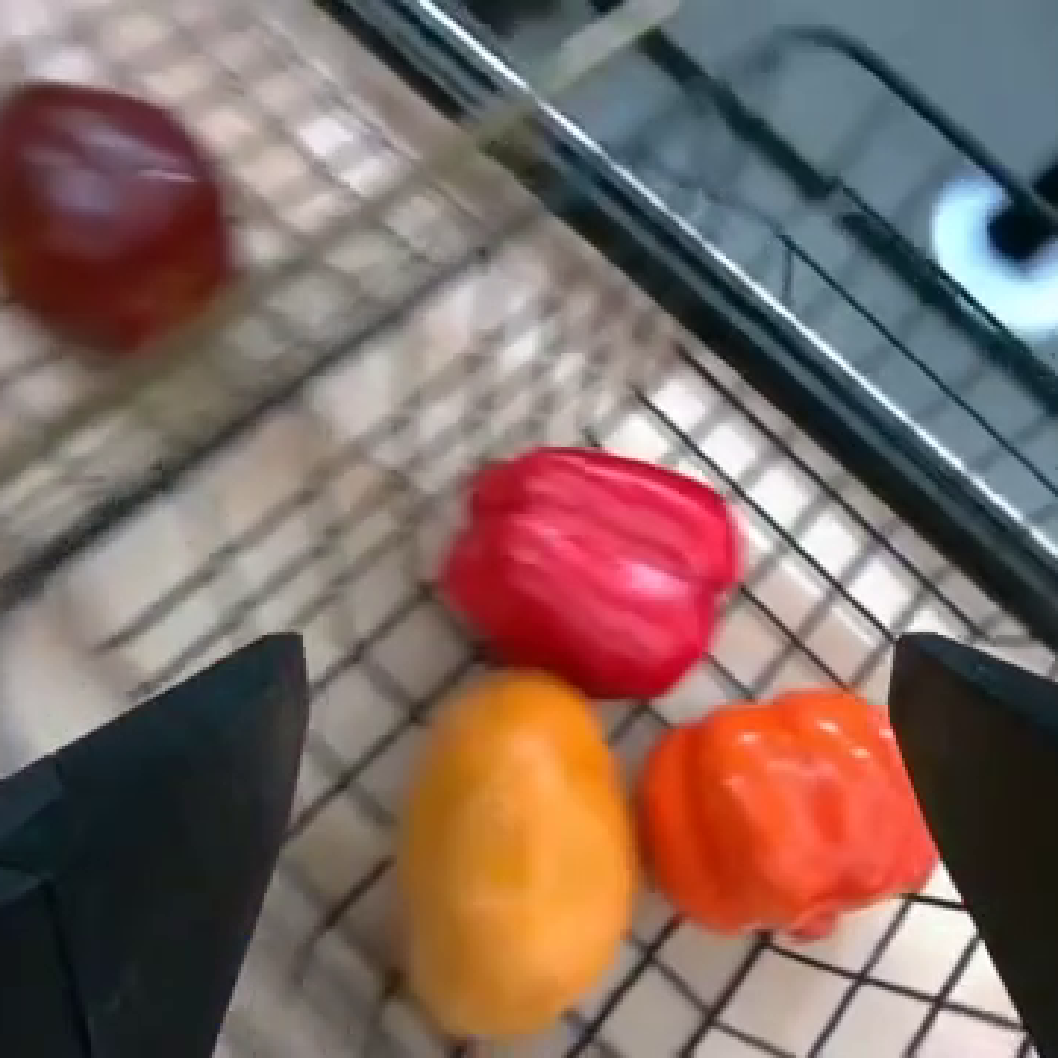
The distance from the red pepper at <592, 559> to the orange-red tomato at <783, 821> is 81 mm.
The red pepper at <592, 559> is approximately 73 mm in width.
The estimated depth of the red pepper at <592, 559> from the camera is 259 mm.
